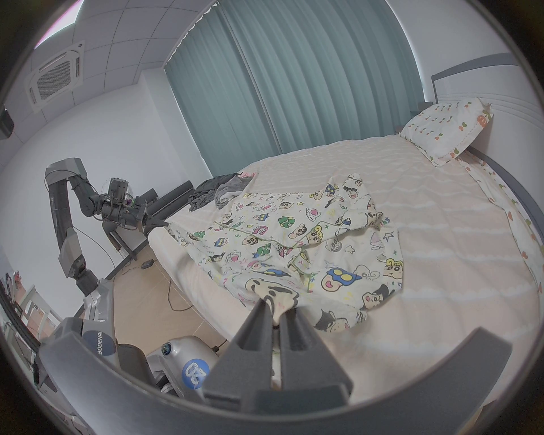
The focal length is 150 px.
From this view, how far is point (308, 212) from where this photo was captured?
404mm

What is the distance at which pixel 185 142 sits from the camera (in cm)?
227.2

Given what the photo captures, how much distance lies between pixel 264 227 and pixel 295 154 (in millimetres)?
1079

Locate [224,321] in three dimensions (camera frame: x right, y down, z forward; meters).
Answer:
(-0.089, 0.194, 0.232)

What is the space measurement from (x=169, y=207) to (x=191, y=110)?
172.1cm

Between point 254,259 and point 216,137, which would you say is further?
point 216,137

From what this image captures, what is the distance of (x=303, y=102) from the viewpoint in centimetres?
130.5

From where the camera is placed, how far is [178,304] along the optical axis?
0.83m

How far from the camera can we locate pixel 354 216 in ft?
0.94

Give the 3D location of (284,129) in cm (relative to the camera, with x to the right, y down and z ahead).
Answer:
(14.6, -106.7, 160.3)

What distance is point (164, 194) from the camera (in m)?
2.17

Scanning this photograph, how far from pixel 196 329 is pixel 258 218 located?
750 millimetres

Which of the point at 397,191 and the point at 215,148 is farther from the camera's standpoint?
the point at 215,148

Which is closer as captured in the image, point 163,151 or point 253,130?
point 253,130

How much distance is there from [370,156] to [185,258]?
3.052ft

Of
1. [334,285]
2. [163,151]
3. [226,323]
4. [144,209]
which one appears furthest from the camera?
[163,151]

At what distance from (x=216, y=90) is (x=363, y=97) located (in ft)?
6.21

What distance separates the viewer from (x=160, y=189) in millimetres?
2096

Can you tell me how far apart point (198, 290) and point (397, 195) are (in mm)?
569

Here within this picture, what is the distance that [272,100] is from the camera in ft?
4.66

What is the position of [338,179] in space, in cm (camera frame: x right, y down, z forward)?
(25.5, -14.6, 52.2)

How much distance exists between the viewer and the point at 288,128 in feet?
5.16

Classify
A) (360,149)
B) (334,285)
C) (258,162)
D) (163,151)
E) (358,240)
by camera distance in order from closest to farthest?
(334,285)
(358,240)
(360,149)
(258,162)
(163,151)
